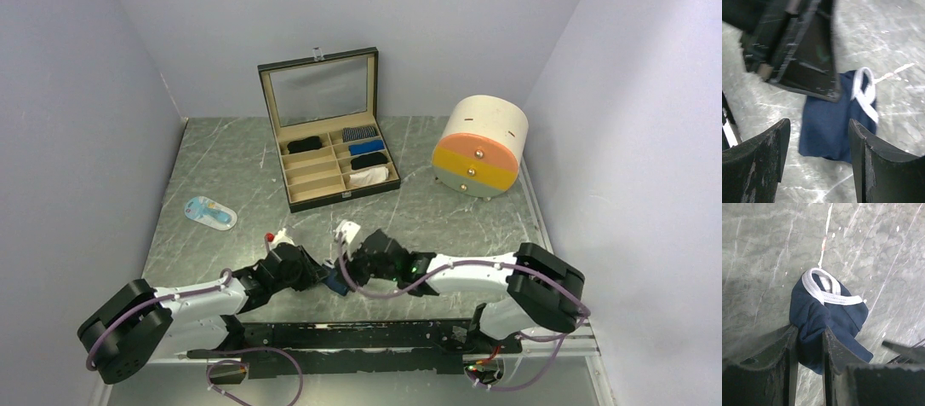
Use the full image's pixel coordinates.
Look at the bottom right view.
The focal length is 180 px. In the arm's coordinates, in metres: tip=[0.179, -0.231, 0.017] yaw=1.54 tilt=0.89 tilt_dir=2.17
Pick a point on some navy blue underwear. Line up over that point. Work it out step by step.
Navy blue underwear: at (832, 310)
Spot straight below the gripper: (802, 322)
Offset right in the image ≈ 0.024 m
Offset up in the image ≈ 0.008 m
Image right, in the arm's axes = (cos(yaw), sin(yaw)) = (cos(1.54), sin(1.54)) = (0.031, 1.000)
Image up, in the arm's axes = (-sin(yaw), cos(yaw)) = (-1.000, 0.031)
Move = offset right · image right + offset up · image up = 0.024 · (0.031, 1.000) + 0.008 · (-1.000, 0.031) = (-0.007, 0.024) m
Target = tip + move = (0.179, -0.231) + (-0.007, 0.024) = (0.172, -0.207) m
Distance to move = √((-0.007)² + 0.024²) = 0.025 m
Lined up before moving (within 0.02 m)? 0.025 ≥ 0.02, so no
